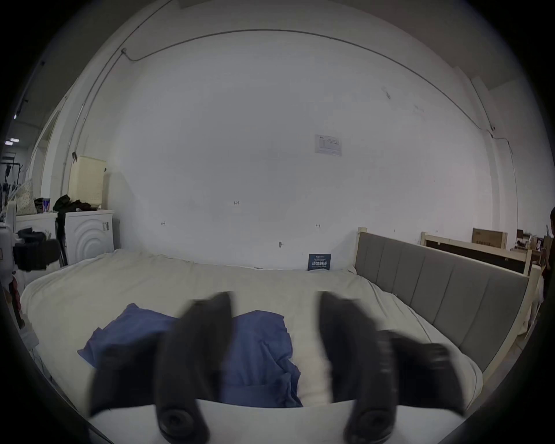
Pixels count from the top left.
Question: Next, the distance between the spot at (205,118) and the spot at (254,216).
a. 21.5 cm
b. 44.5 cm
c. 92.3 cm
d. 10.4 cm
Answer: c

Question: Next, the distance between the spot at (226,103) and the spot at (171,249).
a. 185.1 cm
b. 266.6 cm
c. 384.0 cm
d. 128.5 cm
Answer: d

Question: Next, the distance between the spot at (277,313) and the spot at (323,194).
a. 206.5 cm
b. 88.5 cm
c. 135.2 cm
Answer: b

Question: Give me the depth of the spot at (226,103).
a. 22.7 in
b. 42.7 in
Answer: b

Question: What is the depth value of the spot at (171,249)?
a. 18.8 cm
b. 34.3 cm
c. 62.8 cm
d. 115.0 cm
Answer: d

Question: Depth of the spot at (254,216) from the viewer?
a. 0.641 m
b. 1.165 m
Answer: b

